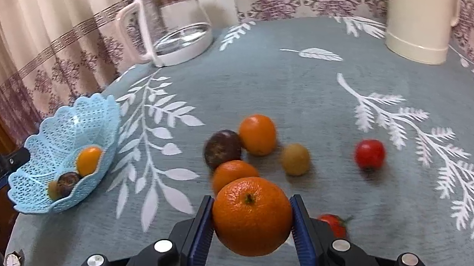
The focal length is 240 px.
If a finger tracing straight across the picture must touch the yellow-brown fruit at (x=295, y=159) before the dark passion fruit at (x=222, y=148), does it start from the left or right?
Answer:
Right.
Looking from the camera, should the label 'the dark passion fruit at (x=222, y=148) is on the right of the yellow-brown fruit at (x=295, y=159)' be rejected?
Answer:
Yes.
